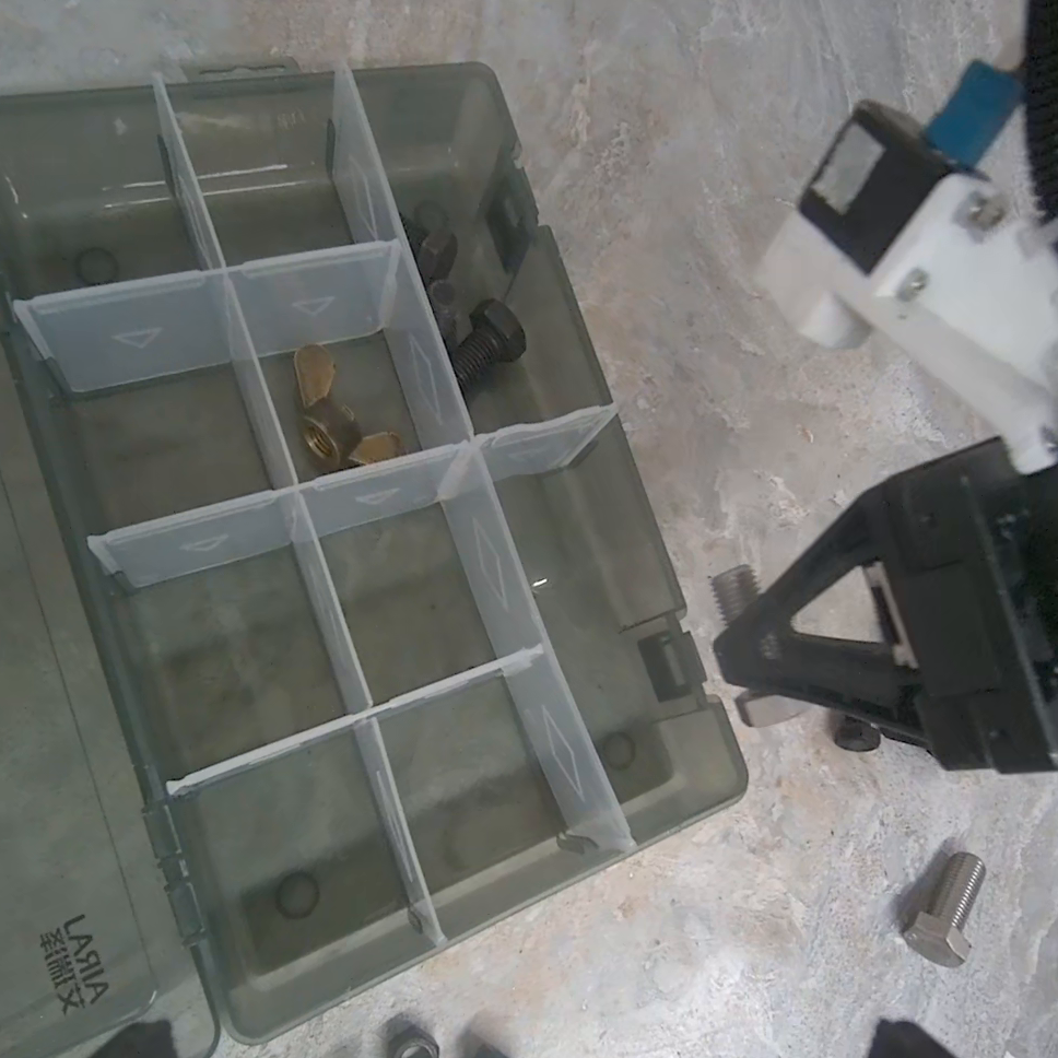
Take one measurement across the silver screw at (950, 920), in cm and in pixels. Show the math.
Actual span: about 5.2 cm
Opposite edges: (928, 958), (984, 864)
Span in the image = sqrt((984 - 928)^2 + (958 - 864)^2) = 109 px
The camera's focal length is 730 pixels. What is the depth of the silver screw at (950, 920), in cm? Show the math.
Distance = focal length * actual span / span in the image = 730 * 5.2 / 109 = 34.8 cm
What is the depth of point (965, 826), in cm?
37.1
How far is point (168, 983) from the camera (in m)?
0.241
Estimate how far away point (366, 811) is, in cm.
28.2
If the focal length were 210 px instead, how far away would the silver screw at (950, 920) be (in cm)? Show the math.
Distance = focal length * actual span / span in the image = 210 * 5.2 / 109 = 10.0 cm
